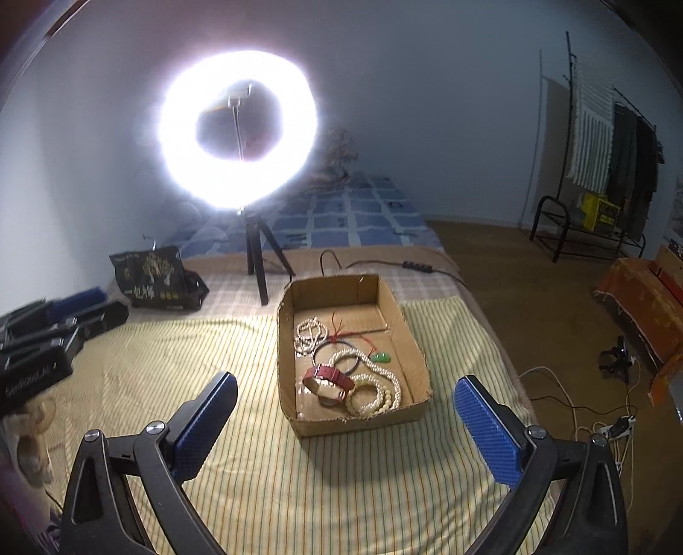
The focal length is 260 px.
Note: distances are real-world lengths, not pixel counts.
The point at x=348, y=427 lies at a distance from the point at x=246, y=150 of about forty-five centimetres.
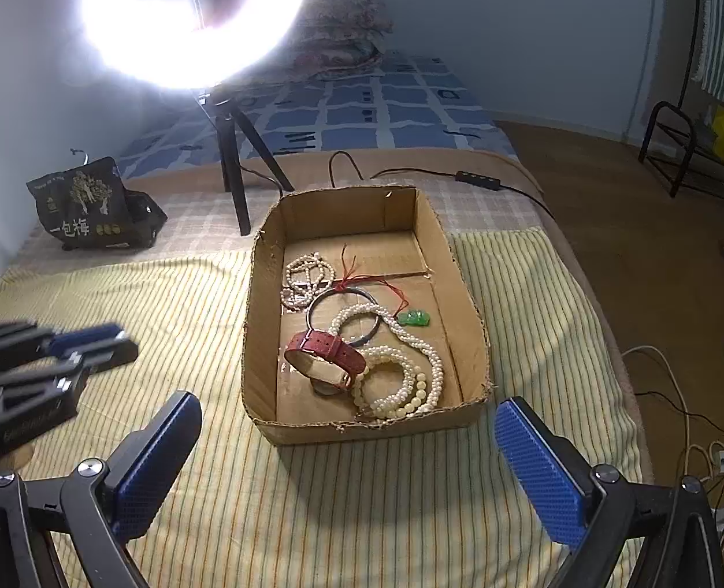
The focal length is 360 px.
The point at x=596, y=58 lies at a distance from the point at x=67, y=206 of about two hundred eleven centimetres.
